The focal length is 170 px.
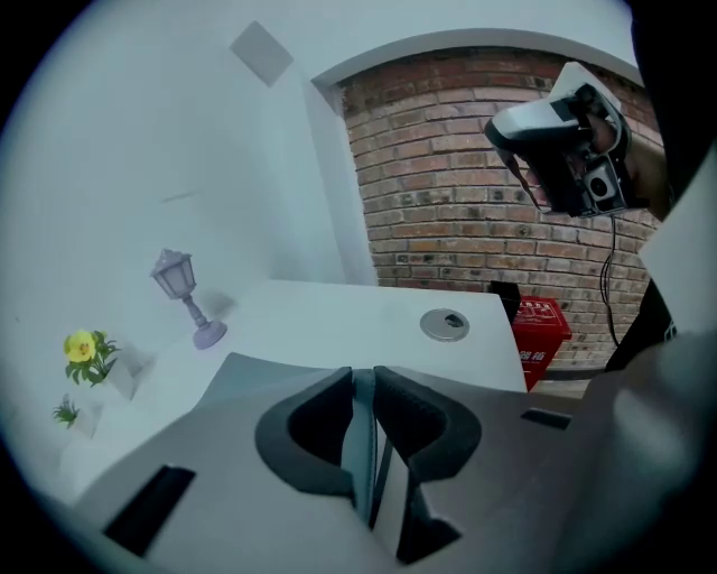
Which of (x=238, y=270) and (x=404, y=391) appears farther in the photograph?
(x=238, y=270)

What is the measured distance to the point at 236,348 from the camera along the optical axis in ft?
0.774

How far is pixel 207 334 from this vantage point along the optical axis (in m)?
0.248

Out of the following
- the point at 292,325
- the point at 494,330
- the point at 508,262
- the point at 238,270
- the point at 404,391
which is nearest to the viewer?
the point at 404,391

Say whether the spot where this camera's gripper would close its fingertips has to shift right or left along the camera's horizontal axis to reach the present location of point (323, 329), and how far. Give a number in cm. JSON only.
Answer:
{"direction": "left", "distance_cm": 6.1}

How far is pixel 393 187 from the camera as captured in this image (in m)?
0.558

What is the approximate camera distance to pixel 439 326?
208 millimetres

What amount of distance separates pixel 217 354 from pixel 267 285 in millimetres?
260

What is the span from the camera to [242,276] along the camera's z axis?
1.393 ft

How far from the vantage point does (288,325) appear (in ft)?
0.889

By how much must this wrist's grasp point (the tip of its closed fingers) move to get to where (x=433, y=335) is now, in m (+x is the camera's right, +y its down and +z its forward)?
(0.086, 0.011, 0.088)

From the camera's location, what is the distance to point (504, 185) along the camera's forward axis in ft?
1.284

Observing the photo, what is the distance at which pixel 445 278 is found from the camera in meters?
0.629

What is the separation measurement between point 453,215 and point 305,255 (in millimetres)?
551

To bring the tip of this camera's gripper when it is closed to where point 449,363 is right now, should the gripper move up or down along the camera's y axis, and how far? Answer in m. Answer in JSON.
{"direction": "down", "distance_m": 0.031}

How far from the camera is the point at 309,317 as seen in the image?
0.282 meters

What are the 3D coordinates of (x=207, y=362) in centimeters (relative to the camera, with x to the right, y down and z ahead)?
(-24.7, 12.8, 20.9)

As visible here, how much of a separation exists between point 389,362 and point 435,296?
147 mm

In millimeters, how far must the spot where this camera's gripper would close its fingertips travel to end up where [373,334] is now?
113

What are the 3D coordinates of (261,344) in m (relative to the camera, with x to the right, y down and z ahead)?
(-0.152, 0.094, 0.237)

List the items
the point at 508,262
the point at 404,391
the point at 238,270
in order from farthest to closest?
the point at 508,262, the point at 238,270, the point at 404,391

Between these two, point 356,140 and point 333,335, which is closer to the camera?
point 333,335

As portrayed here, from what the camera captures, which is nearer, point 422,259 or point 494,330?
point 494,330

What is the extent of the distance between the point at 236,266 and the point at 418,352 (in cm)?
48.1

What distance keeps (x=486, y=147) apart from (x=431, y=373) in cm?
64.9

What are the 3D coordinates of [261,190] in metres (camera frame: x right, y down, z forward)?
(-0.298, -0.293, 0.441)

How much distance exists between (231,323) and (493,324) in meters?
0.461
